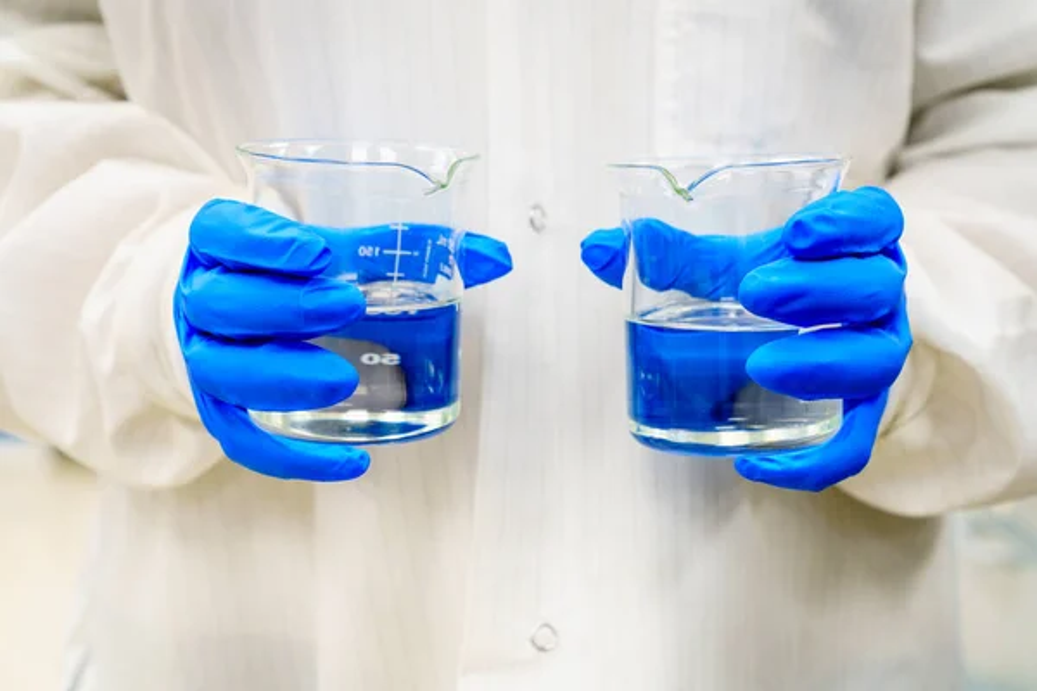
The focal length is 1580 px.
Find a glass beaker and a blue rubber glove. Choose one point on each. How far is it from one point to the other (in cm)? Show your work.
Glass beaker: pixel (388, 268), depth: about 51.9 cm
Blue rubber glove: pixel (277, 318), depth: about 50.0 cm
Difference across the image: about 3.7 cm
Depth difference = 51.9 - 50.0 = 1.9 cm
Distance = sqrt(difference across the image^2 + depth difference^2) = sqrt(3.7^2 + 1.9^2) = 4.2 cm
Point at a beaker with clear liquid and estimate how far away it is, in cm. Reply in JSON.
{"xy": [706, 308], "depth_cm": 52.7}
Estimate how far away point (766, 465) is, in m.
0.508
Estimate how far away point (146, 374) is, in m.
0.587
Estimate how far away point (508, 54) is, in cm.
57.7
